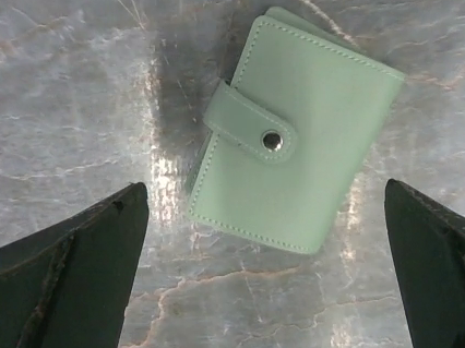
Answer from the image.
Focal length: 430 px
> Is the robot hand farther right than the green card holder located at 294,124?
no
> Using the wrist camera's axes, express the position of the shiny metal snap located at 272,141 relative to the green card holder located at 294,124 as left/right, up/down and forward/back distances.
left by 11 mm, down by 8 mm, back by 5 mm
